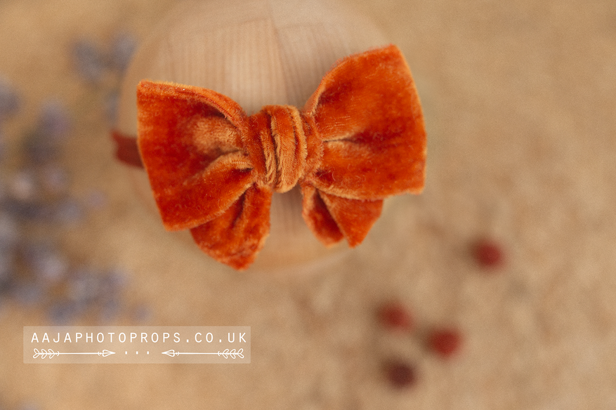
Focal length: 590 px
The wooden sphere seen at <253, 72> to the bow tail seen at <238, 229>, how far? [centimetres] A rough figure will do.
About 5 centimeters
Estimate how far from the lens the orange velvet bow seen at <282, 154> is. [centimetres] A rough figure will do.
About 16 centimeters
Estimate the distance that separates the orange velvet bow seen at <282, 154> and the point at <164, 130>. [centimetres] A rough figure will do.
About 4 centimeters
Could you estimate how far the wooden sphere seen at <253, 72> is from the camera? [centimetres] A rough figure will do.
About 18 centimeters
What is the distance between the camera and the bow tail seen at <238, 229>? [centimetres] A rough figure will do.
About 17 centimeters
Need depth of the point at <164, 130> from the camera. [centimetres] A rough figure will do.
About 17 centimeters
